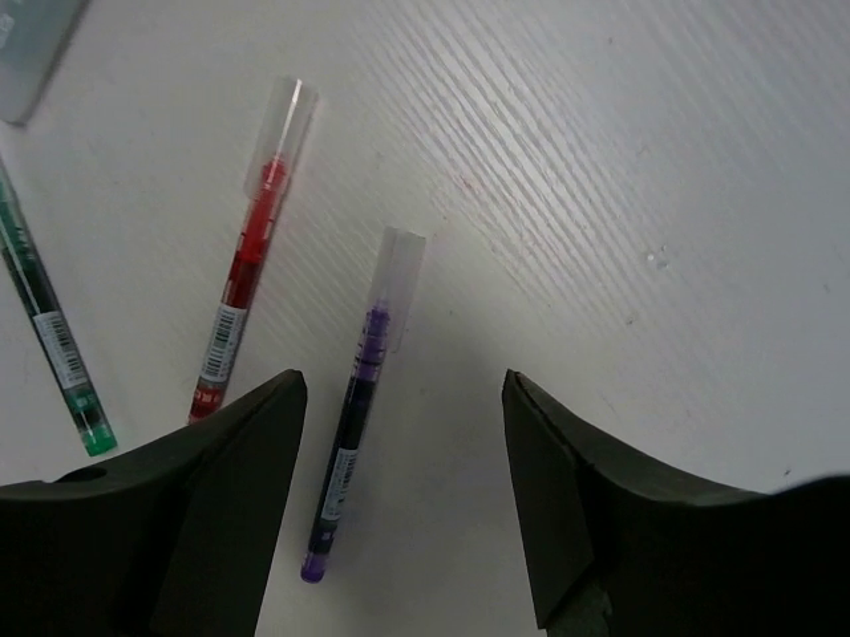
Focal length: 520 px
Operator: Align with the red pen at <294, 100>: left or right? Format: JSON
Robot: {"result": "left"}
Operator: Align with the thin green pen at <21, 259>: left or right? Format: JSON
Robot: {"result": "left"}
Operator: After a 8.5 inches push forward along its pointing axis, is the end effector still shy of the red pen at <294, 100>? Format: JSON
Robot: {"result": false}
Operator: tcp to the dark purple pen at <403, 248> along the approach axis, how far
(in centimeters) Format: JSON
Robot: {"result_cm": 5.8}
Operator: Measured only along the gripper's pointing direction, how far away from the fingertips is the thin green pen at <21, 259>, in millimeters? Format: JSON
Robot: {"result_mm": 62}
